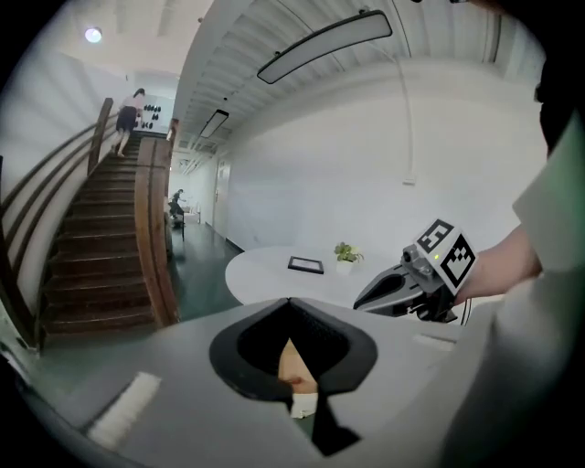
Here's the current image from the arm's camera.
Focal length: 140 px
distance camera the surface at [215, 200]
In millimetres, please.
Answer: Roughly 3448mm.
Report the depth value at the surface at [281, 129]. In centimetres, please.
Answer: Roughly 159.8cm.
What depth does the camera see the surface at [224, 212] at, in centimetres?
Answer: Roughly 299.1cm.
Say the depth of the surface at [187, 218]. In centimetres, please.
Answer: Roughly 411.7cm.
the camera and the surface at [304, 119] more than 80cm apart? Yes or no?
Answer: Yes.
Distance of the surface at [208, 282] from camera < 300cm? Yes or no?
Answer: Yes.
